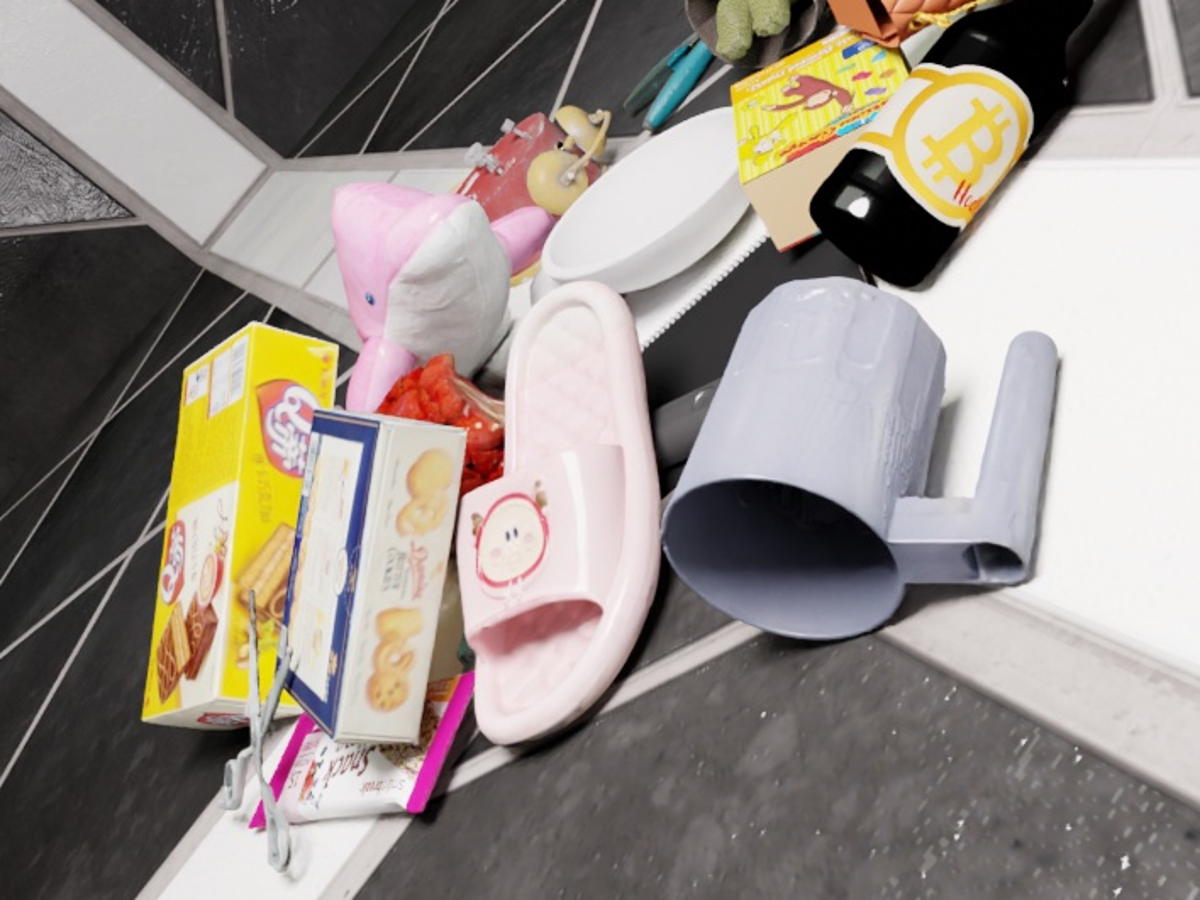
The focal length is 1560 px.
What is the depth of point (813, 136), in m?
0.751
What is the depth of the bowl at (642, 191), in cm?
89.3
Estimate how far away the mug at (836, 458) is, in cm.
54.4
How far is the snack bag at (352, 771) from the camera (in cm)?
76.8
